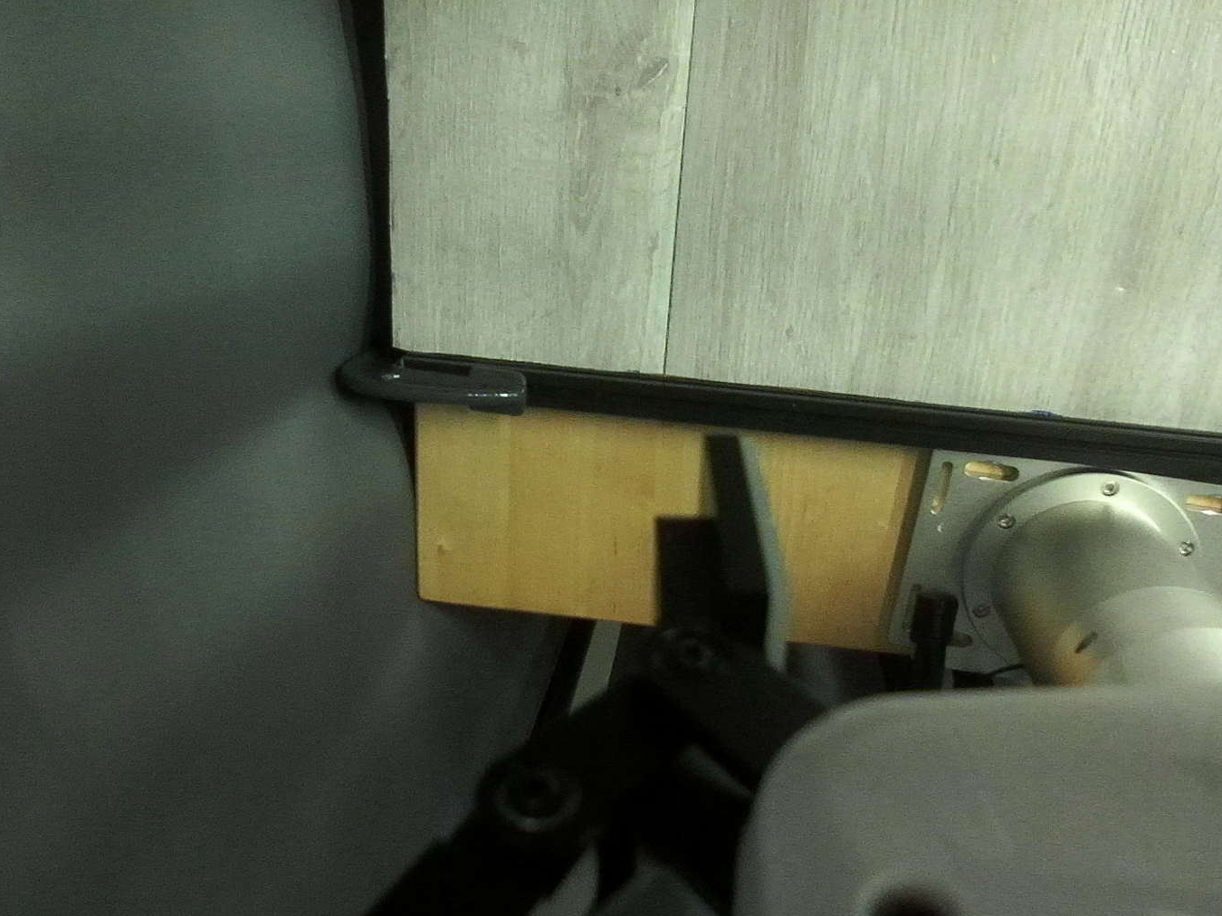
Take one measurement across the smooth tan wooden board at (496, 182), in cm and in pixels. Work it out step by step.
Actual size: about 15.4 cm
Edge pixels: (391, 182), (676, 182)
Size in pixels = 676 - 391 = 285 px
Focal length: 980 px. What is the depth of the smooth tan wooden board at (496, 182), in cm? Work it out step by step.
Depth = focal length * actual size / size in pixels = 980 * 15.4 / 285 = 53.0 cm
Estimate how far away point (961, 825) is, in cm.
7.1
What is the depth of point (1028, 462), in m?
0.537
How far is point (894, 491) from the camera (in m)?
0.550
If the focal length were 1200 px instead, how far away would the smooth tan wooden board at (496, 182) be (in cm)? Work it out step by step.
Depth = focal length * actual size / size in pixels = 1200 * 15.4 / 285 = 64.8 cm
